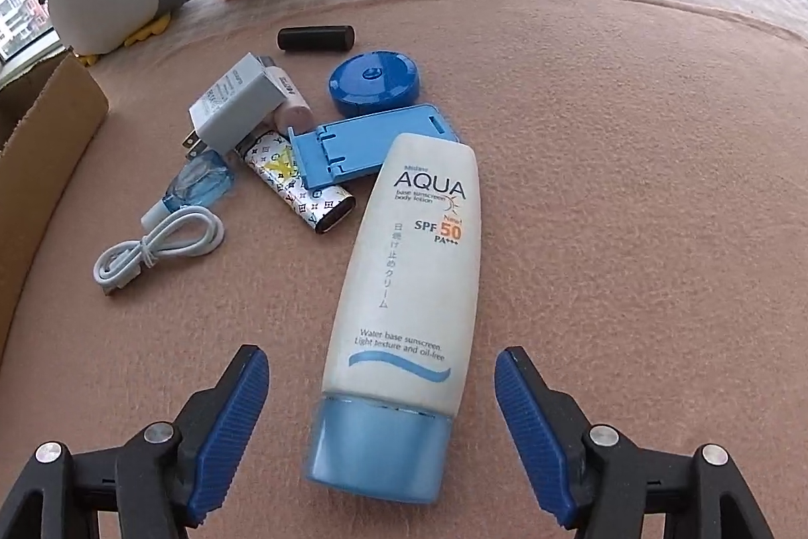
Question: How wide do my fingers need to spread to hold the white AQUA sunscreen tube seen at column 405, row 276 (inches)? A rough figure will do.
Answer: 2

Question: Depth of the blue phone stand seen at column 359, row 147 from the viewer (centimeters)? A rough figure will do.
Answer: 19

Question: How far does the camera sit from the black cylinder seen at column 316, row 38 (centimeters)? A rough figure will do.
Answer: 24

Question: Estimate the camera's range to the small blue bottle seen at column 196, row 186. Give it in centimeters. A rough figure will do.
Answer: 19

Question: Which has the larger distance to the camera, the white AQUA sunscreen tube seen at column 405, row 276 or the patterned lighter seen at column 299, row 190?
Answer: patterned lighter

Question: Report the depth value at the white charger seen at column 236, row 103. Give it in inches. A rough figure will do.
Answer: 7

